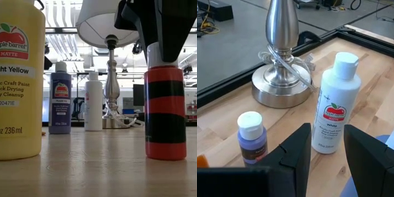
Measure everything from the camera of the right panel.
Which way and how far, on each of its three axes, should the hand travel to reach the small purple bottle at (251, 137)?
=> Left 78 mm / down 52 mm / forward 76 mm
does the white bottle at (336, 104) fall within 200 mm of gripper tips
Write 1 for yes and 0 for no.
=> 1
